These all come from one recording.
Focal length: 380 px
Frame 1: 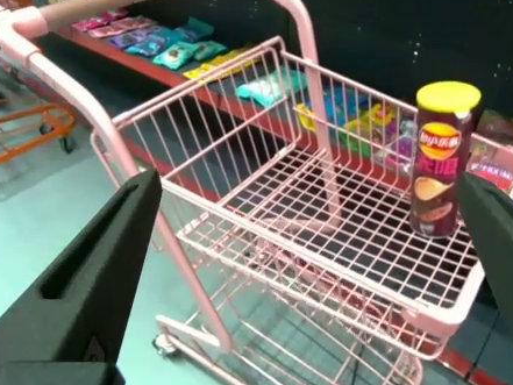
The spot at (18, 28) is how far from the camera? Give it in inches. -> 17.7
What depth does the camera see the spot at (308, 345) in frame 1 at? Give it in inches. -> 39.9
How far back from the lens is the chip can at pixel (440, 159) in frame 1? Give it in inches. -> 17.3
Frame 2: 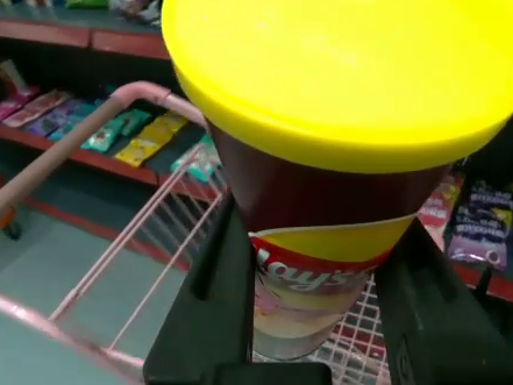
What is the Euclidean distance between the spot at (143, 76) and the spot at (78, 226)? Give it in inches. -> 31.5
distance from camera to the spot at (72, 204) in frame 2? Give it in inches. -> 70.0
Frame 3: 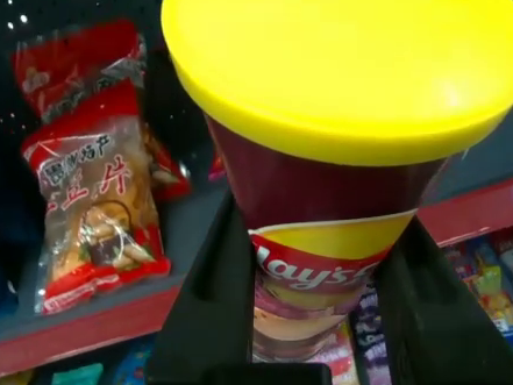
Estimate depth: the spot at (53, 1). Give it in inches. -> 20.5
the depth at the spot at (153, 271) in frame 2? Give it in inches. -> 58.6
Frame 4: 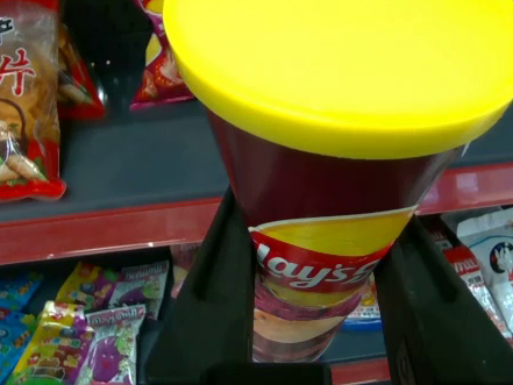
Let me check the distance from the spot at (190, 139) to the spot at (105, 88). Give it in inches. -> 7.4
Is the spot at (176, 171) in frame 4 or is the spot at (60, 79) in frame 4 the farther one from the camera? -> spot at (60, 79) in frame 4
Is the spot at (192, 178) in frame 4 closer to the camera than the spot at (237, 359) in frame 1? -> yes
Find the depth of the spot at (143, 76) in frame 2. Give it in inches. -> 49.4
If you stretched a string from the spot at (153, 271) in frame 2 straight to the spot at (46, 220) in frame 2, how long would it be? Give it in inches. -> 25.5
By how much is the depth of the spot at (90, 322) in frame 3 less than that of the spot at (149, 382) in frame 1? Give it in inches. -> 23.3
